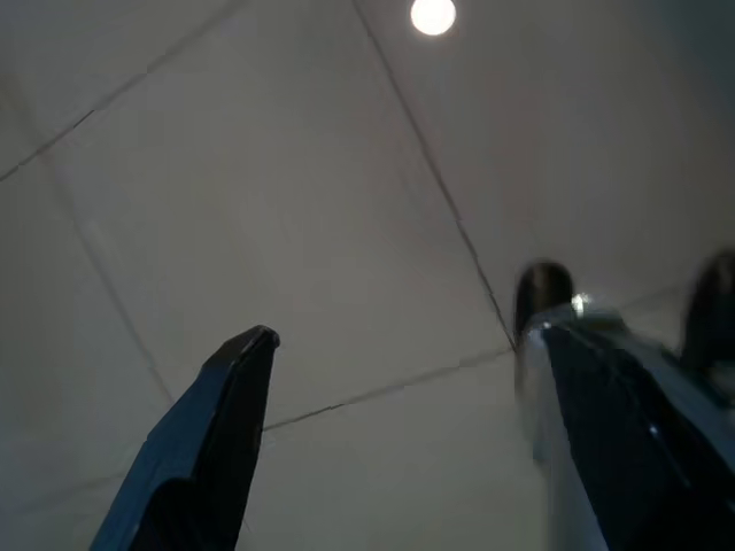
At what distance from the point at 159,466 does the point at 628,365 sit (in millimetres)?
78

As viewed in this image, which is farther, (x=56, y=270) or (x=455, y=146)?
(x=56, y=270)

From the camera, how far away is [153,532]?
0.201 feet

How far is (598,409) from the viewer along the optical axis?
0.084 meters

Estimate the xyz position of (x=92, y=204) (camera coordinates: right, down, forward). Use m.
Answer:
(-0.505, -0.121, 0.836)

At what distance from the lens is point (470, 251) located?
0.616m

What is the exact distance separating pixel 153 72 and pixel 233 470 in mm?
852

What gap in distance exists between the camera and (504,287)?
0.603 m

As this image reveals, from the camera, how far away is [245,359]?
0.290ft

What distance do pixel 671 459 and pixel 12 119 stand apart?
108.6 cm

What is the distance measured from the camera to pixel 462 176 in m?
0.596

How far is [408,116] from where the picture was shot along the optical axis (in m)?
0.614

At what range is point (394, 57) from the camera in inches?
23.25

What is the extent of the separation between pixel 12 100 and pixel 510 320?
943 millimetres

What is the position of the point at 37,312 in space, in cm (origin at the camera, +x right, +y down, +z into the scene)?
(-62.1, 7.6, 85.7)

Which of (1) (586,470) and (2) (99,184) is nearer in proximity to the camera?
(1) (586,470)

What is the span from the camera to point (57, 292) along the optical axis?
2.786 ft

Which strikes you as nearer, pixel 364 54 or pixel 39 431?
pixel 364 54

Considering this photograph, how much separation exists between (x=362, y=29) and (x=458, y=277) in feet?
1.148

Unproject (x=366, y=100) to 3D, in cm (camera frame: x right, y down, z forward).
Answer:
(-0.7, -23.0, 62.3)

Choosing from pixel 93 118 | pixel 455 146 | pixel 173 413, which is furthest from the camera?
pixel 93 118

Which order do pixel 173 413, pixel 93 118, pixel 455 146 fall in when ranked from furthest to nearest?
pixel 93 118 > pixel 455 146 > pixel 173 413

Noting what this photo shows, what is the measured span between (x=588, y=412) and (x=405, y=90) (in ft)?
1.863
